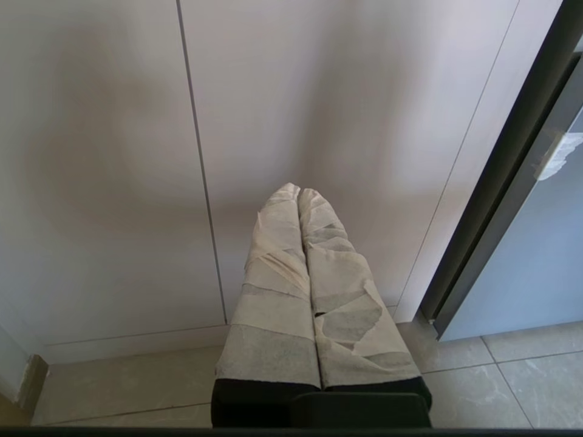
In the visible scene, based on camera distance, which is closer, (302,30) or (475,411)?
(302,30)

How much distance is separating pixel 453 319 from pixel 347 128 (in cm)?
62.7

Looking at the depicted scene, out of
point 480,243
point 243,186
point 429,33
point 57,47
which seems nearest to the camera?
point 57,47

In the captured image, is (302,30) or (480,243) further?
(480,243)

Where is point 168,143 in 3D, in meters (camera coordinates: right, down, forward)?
(-0.192, -0.116, 0.605)

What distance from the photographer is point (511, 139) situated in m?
0.75

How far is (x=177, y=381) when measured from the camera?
0.99 metres

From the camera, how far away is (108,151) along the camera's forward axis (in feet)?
1.94

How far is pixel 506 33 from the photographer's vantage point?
1.959 ft

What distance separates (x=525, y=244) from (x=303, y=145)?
20.36 inches

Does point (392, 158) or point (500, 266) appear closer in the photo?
point (392, 158)

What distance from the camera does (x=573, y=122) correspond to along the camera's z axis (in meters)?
0.63

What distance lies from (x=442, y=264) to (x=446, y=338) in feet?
0.70

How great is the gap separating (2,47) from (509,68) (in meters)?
0.70

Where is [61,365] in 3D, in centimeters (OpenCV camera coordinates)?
(-60.1, 38.2, 99.2)

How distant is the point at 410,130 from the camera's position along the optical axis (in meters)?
0.69

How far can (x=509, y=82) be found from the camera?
0.66 m

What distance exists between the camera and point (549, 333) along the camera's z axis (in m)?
1.17

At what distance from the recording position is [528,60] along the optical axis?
0.64 metres

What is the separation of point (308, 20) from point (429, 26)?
0.560ft

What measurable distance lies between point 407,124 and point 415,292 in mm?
537

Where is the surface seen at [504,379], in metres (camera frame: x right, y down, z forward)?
(0.544, 0.415, 1.069)

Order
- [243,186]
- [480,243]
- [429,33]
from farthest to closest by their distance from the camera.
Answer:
[480,243] > [243,186] > [429,33]
